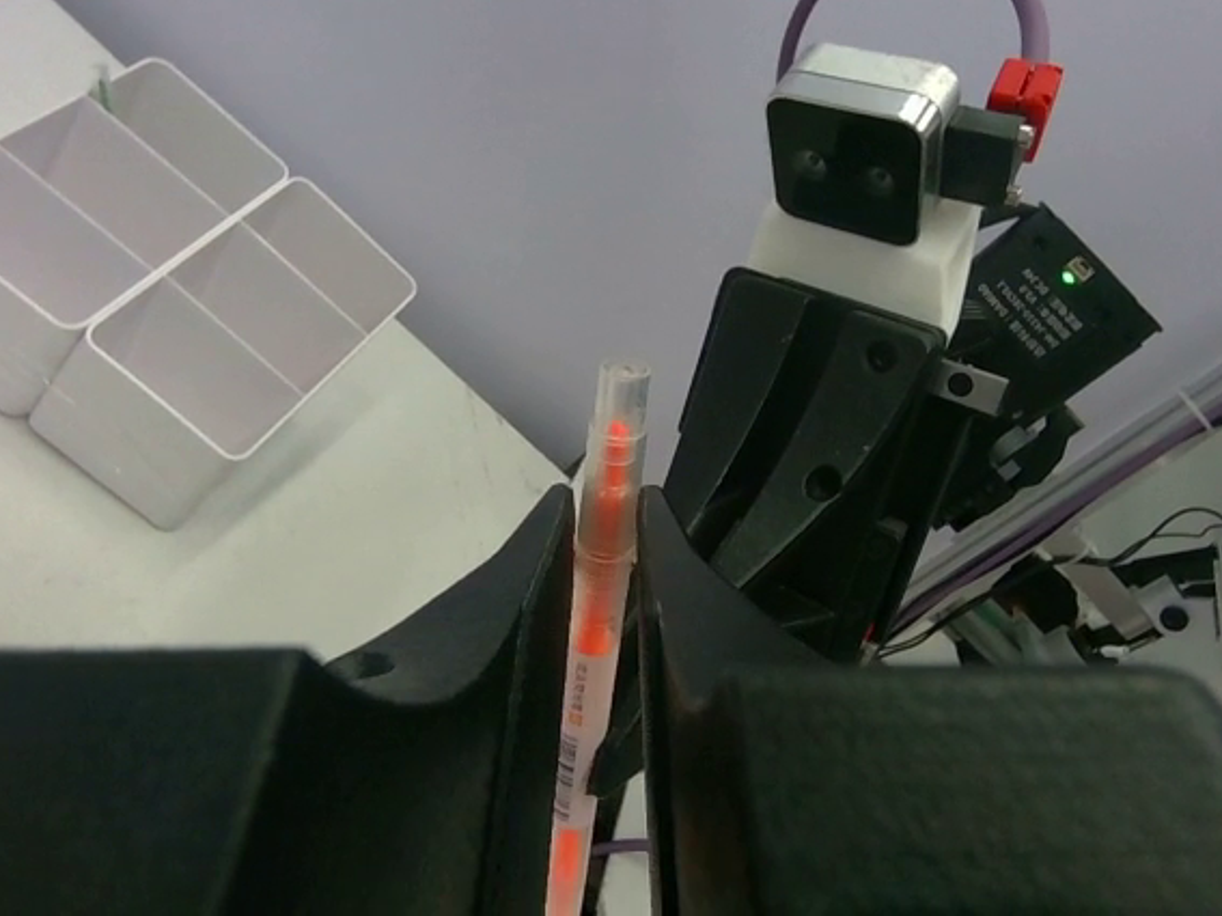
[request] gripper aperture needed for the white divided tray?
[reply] 93mm.
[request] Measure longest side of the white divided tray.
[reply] 196mm.
